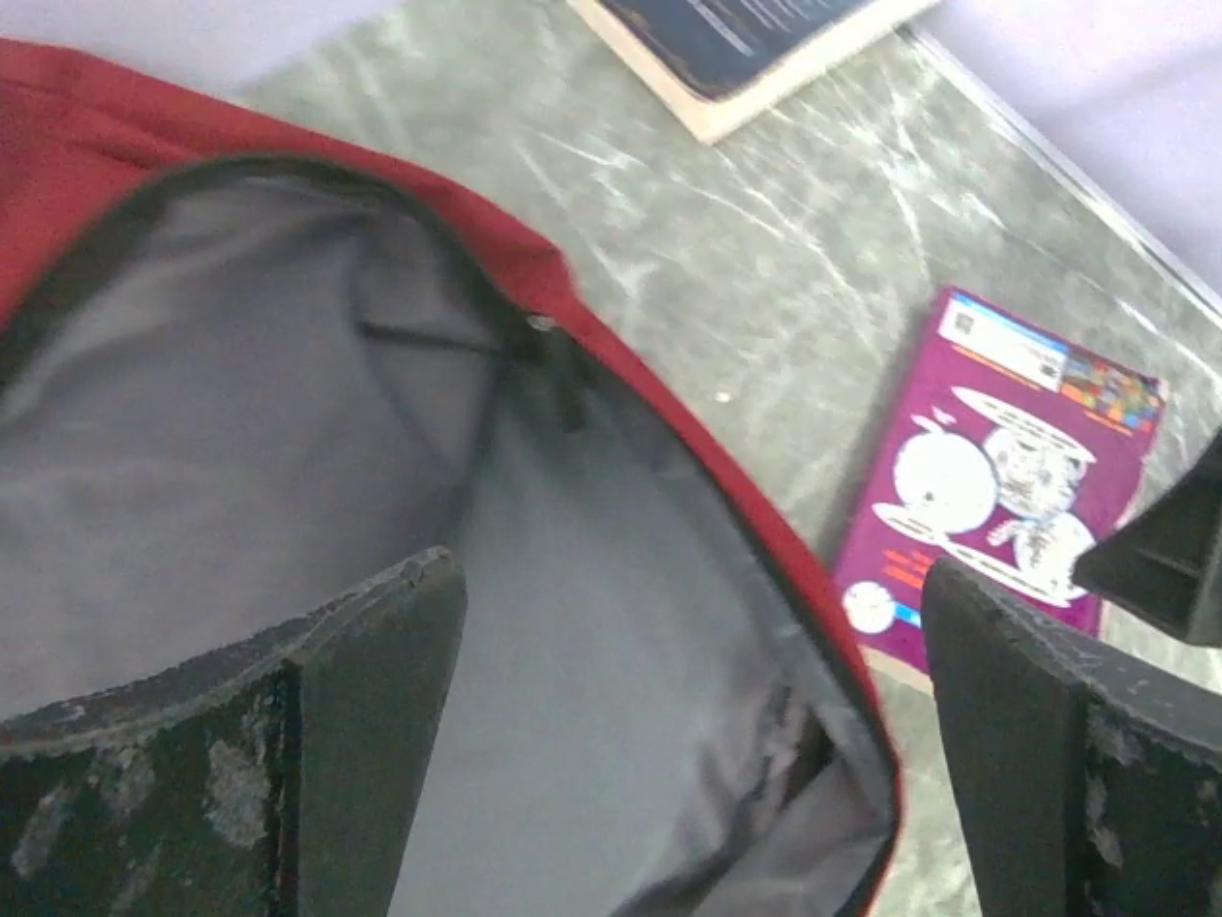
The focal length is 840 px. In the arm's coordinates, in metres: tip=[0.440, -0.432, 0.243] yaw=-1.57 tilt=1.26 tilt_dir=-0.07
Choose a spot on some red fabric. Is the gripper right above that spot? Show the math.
Red fabric: at (45, 126)
Where the gripper would land: (592, 683)
Gap right in the image ≈ -0.221 m
Gap up in the image ≈ 0.188 m
Image right, in the arm's axes = (cos(yaw), sin(yaw)) = (cos(-1.57), sin(-1.57)) = (0.001, -1.000)
Image up, in the arm's axes = (-sin(yaw), cos(yaw)) = (1.000, 0.001)
Move = gap right * image right + gap up * image up = -0.221 * (0.001, -1.000) + 0.188 * (1.000, 0.001) = (0.188, 0.221) m
New position = tip + move = (0.440, -0.432) + (0.188, 0.221) = (0.628, -0.211) m
Distance to move = sqrt(0.188^2 + 0.221^2) = 0.290 m
Lined up (within 0.02 m)? 0.290 >= 0.02, so no
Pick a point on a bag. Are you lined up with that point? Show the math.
Bag: at (277, 385)
Where the gripper would land: (592, 683)
Gap right in the image ≈ -0.117 m
Gap up in the image ≈ 0.087 m
Image right, in the arm's axes = (cos(yaw), sin(yaw)) = (cos(-1.57), sin(-1.57)) = (0.001, -1.000)
Image up, in the arm's axes = (-sin(yaw), cos(yaw)) = (1.000, 0.001)
Move = gap right * image right + gap up * image up = -0.117 * (0.001, -1.000) + 0.087 * (1.000, 0.001) = (0.087, 0.117) m
New position = tip + move = (0.440, -0.432) + (0.087, 0.117) = (0.527, -0.315) m
Distance to move = sqrt(0.087^2 + 0.117^2) = 0.146 m
Lined up (within 0.02 m)? 0.146 >= 0.02, so no
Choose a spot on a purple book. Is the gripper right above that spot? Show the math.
Purple book: at (1023, 420)
Where the gripper would land: (592, 683)
Gap right in the image ≈ 0.204 m
Gap up in the image ≈ 0.136 m
Image right, in the arm's axes = (cos(yaw), sin(yaw)) = (cos(-1.57), sin(-1.57)) = (0.001, -1.000)
Image up, in the arm's axes = (-sin(yaw), cos(yaw)) = (1.000, 0.001)
Move = gap right * image right + gap up * image up = 0.204 * (0.001, -1.000) + 0.136 * (1.000, 0.001) = (0.136, -0.204) m
New position = tip + move = (0.440, -0.432) + (0.136, -0.204) = (0.576, -0.636) m
Distance to move = sqrt(0.136^2 + (-0.204)^2) = 0.245 m
Lined up (within 0.02 m)? 0.245 >= 0.02, so no
